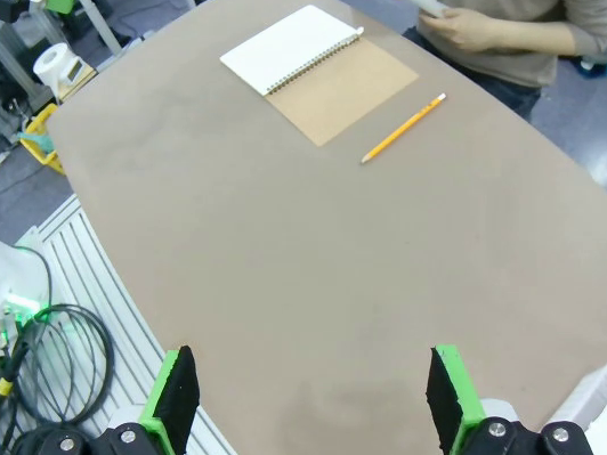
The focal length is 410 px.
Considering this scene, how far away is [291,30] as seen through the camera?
0.70 metres

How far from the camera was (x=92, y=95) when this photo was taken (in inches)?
28.38

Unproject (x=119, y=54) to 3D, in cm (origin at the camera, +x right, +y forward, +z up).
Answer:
(-106.4, 209.1, 100.1)

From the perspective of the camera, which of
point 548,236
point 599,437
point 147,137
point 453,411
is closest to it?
point 453,411

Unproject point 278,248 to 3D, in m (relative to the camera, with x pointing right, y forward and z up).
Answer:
(-0.031, 0.525, -0.026)

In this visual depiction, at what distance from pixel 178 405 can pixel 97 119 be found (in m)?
0.72

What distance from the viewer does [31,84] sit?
183.1 centimetres

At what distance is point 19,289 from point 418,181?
70.7 centimetres

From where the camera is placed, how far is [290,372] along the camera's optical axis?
457 millimetres

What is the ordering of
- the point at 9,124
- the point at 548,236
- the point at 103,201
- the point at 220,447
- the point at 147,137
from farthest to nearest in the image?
the point at 9,124 > the point at 147,137 > the point at 103,201 > the point at 220,447 > the point at 548,236

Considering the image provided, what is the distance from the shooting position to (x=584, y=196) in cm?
48.6

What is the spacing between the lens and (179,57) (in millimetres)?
721

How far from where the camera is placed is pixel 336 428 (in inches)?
16.59

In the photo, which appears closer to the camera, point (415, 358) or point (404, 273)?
point (415, 358)

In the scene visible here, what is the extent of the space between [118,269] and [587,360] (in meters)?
0.63

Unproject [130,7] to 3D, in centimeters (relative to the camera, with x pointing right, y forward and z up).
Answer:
(-121.4, 244.6, 153.9)

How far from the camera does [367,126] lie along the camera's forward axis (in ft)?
1.92

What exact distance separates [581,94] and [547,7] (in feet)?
4.56

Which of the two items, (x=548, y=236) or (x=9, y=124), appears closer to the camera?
(x=548, y=236)

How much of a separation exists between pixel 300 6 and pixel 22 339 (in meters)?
0.83

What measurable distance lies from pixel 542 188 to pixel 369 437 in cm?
39.3

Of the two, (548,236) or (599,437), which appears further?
(548,236)

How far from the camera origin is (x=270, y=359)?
1.528 ft
